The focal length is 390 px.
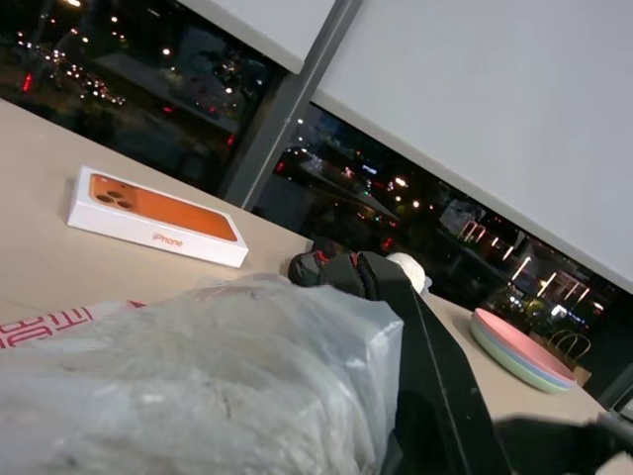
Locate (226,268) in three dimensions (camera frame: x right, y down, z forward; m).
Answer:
(-0.106, 0.033, 0.443)

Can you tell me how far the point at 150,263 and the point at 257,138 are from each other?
513 mm

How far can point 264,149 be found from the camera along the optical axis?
2.700ft

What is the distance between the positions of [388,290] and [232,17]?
2.518ft

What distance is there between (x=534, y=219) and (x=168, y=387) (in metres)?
1.07

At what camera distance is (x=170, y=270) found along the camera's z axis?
0.37 m

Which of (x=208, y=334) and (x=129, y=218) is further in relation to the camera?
(x=129, y=218)

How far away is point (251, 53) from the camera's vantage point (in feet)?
2.61

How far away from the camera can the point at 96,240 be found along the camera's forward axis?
0.35 metres

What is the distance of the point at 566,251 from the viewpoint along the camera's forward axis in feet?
3.32

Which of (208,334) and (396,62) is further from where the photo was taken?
(396,62)

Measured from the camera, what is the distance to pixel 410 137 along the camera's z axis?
2.978ft

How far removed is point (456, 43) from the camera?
2.721ft

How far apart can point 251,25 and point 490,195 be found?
25.98 inches

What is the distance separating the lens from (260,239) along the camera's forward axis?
1.923ft

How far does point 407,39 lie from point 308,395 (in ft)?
3.00

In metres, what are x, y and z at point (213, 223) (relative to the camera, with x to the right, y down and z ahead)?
(-0.127, -0.020, 0.468)

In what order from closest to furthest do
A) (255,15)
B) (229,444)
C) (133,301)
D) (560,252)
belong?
(229,444)
(133,301)
(255,15)
(560,252)

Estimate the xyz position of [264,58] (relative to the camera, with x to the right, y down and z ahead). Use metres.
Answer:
(-0.113, -0.374, 0.801)

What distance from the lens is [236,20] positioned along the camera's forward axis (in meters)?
0.71

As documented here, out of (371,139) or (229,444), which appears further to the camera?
(371,139)

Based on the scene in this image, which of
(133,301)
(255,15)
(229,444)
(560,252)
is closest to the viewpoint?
(229,444)

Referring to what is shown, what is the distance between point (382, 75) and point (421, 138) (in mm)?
168
